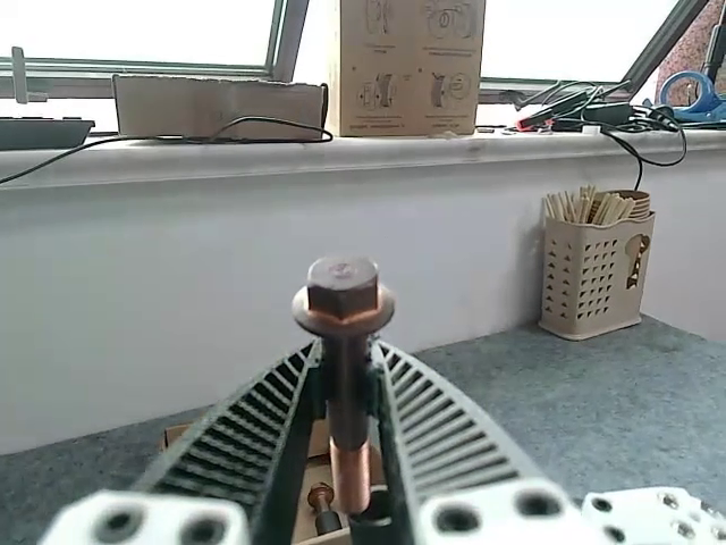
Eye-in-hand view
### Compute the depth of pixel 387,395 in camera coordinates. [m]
It's 0.102 m away.

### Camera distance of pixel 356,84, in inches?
It's 22.8 in away.

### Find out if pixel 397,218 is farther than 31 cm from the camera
yes

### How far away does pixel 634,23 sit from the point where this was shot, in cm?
The camera is 96.3 cm from pixel 634,23.

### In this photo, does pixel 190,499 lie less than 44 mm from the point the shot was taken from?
no

